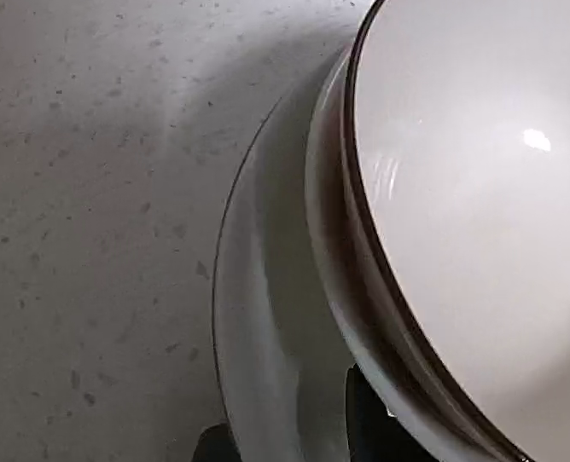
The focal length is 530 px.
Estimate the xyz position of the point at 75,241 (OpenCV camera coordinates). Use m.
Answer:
(-0.063, 0.003, 0.151)

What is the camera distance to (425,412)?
0.074 metres

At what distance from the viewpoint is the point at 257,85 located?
0.178 m

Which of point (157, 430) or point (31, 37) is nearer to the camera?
point (157, 430)

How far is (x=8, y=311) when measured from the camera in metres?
0.141

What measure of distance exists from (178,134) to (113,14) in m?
0.064

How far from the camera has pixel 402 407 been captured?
77 millimetres

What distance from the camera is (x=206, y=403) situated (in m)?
0.138

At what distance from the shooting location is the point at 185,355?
0.142m

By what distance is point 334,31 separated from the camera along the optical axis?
19.1cm

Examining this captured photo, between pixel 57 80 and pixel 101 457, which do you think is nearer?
pixel 101 457

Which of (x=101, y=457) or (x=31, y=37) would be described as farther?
(x=31, y=37)

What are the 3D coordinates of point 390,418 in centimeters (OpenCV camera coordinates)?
(1.8, 3.3, 8.6)

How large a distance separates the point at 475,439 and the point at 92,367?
4.23 inches

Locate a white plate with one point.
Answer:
[269,316]

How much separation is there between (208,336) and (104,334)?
30 millimetres

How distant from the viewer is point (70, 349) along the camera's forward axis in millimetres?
139

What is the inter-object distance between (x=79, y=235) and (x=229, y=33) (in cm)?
9.2
